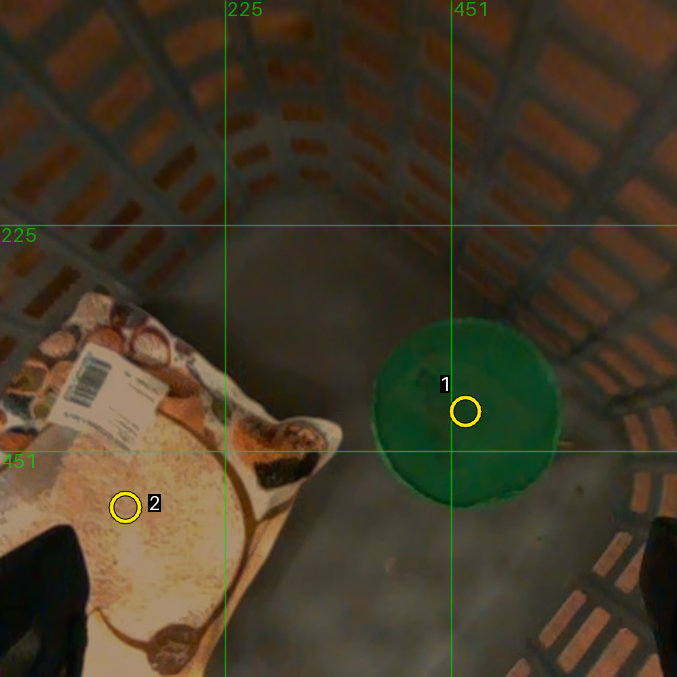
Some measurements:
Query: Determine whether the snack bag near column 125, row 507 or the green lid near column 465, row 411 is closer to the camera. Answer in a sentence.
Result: Pretty sure it's the green lid.
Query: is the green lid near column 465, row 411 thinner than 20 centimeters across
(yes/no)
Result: Yes.
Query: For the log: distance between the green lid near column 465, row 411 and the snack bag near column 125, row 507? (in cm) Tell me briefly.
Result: About 16.5 centimeters.
